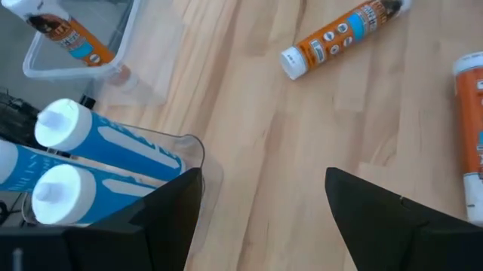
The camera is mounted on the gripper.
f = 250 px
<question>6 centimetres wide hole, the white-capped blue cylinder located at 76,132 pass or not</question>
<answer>Yep</answer>
